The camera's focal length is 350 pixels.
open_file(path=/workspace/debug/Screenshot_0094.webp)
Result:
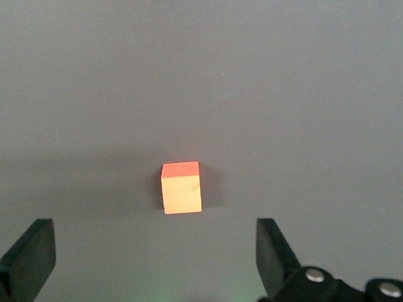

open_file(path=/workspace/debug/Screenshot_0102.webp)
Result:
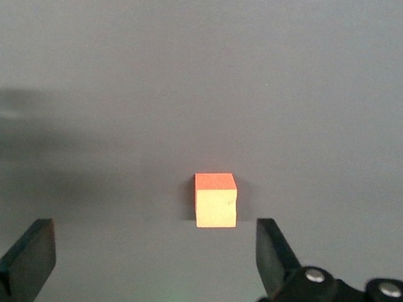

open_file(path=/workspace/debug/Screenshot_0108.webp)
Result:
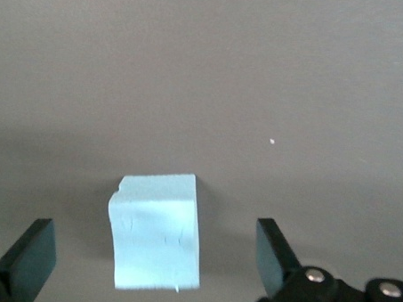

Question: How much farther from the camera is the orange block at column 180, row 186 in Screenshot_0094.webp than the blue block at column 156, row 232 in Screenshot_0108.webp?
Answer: 0.32 m

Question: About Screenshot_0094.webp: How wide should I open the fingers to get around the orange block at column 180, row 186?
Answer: 0.06 m

